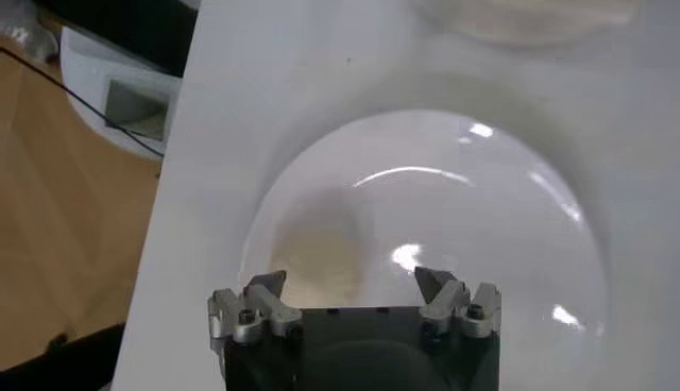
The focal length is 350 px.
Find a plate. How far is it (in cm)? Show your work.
Location: (419, 189)
Opposite edges: (282, 172), (607, 301)
Size in the image = sqrt((607 - 282)^2 + (301 - 172)^2) = 350 px
Real size: about 30.3 cm
Distance from the camera = focal length * real size / size in the image = 350 * 30.3 / 350 = 30.3 cm
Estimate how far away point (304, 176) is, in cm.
31.4
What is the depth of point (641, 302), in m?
0.317
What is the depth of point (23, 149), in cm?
118.2
